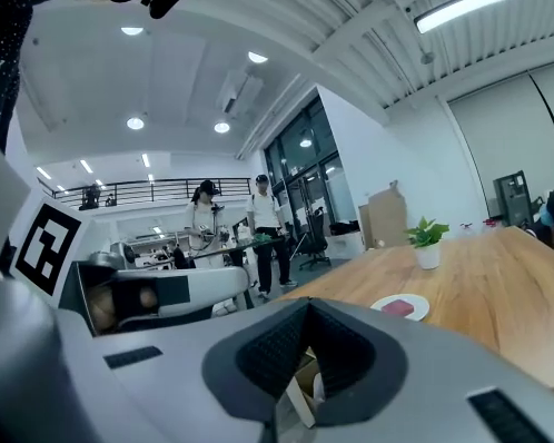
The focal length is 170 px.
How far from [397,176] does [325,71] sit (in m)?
2.158

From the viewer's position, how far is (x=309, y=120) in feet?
15.031

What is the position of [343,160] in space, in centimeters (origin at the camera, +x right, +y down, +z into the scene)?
(143.6, -136.3, 341.9)

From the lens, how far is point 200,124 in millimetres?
5606

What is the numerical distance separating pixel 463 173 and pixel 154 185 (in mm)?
8074

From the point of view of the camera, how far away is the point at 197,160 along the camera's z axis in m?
6.140

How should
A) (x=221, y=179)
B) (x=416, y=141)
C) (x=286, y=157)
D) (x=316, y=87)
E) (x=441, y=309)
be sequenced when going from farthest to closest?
(x=221, y=179) → (x=286, y=157) → (x=316, y=87) → (x=416, y=141) → (x=441, y=309)

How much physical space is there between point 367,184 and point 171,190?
241.45 inches

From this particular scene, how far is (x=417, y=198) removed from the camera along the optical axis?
2251mm

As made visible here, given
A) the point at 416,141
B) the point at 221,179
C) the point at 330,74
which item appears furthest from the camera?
the point at 221,179

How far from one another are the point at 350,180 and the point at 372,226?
3.641 ft

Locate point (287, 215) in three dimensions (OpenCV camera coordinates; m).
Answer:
(0.365, -0.216, 5.924)

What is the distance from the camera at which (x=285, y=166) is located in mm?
5831

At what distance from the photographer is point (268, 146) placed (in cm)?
643.3

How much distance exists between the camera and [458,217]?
170.5cm

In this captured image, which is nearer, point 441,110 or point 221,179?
point 441,110

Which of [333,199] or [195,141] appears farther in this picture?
[195,141]

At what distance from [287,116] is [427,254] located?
18.539 ft

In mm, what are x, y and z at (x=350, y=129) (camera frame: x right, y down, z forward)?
(1515, -1984, 3096)

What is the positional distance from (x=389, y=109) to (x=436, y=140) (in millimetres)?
1052

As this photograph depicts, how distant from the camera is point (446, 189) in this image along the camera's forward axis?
5.989 ft

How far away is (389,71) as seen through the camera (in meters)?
1.519
